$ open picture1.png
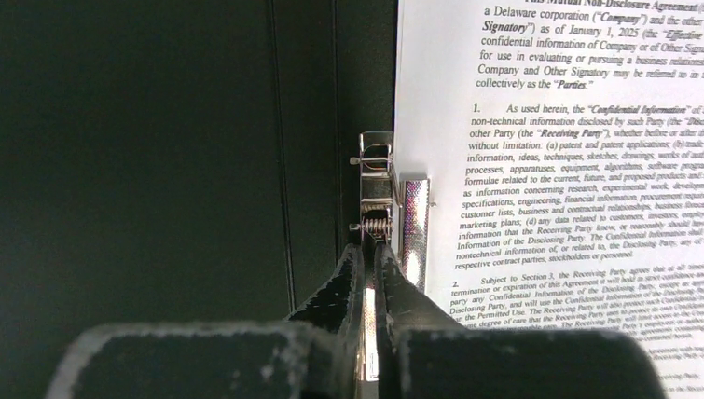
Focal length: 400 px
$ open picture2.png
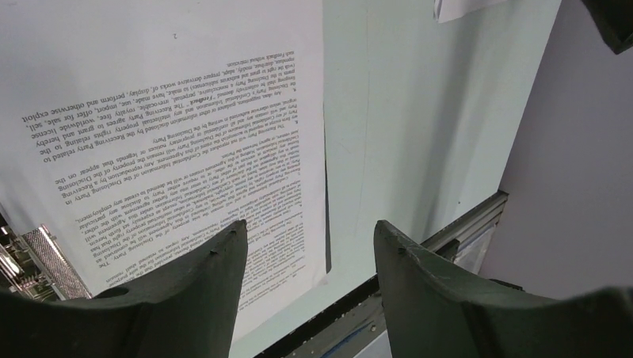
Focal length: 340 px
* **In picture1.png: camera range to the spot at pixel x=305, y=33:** 16.9 cm
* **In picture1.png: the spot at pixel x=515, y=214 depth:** 15.7 cm
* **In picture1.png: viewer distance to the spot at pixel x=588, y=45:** 14.0 cm
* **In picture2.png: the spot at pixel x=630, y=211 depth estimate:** 59.8 cm
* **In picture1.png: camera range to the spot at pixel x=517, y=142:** 14.8 cm
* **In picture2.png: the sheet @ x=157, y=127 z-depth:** 20.2 cm
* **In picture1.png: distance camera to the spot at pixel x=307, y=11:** 16.6 cm
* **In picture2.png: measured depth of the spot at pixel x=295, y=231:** 32.4 cm
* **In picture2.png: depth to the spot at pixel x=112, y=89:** 17.9 cm
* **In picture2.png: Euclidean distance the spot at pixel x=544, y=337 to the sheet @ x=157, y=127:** 20.8 cm
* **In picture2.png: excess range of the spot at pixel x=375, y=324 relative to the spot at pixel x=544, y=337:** 49.9 cm
